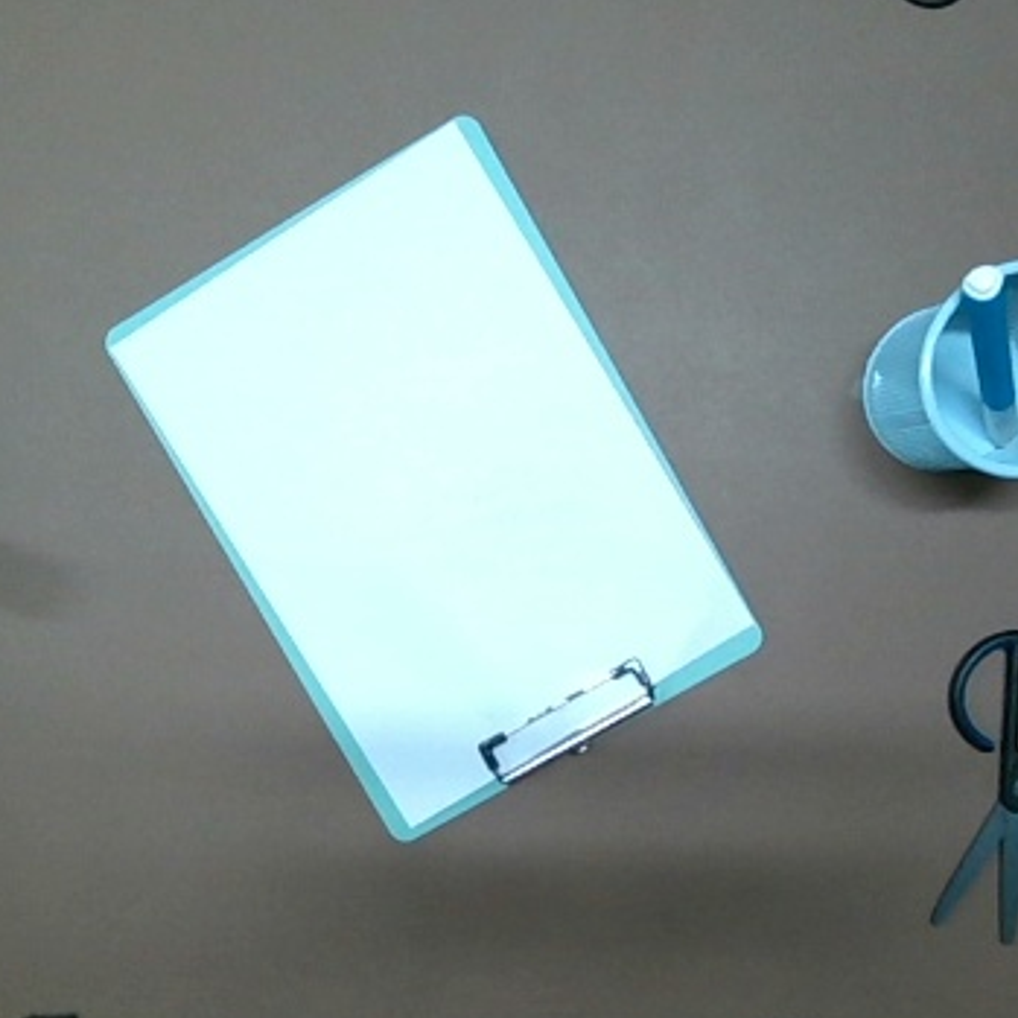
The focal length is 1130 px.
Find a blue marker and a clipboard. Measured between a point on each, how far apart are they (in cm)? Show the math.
Blue marker: at (984, 342), depth ≈ 48.4 cm
Clipboard: at (436, 476), depth ≈ 58.2 cm
Offset in the image plane ≈ 24.6 cm
Depth offset = 58.2 − 48.4 = 9.8 cm
Straight-line distance = √(offset in the image plane² + depth offset²) = √(24.6² + 9.8²) = 26.5 cm
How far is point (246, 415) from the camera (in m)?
0.58
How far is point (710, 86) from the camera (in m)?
0.56
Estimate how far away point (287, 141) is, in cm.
57.1
